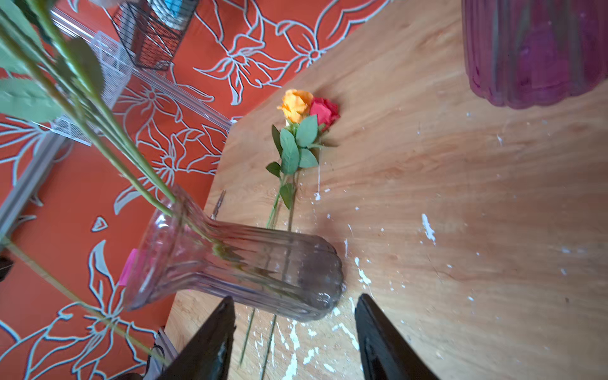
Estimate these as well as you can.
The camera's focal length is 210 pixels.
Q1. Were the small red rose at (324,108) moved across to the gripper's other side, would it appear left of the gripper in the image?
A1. Yes

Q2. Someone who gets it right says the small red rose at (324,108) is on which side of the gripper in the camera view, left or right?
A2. Right

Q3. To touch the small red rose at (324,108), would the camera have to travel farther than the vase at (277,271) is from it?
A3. Yes

